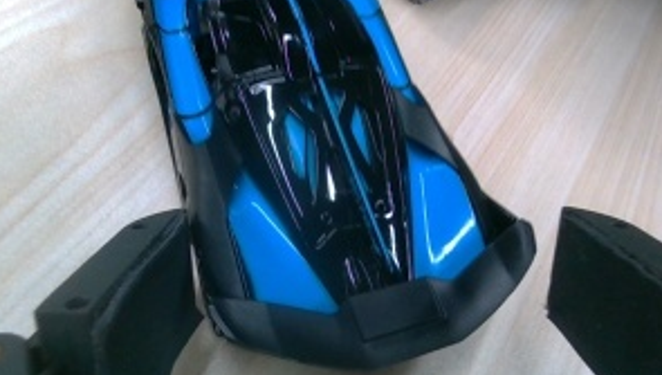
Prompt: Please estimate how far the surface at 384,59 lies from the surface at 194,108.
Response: 4.6 centimeters

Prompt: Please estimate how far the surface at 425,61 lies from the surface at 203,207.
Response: 10.9 centimeters

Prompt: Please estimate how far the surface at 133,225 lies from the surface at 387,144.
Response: 5.6 centimeters

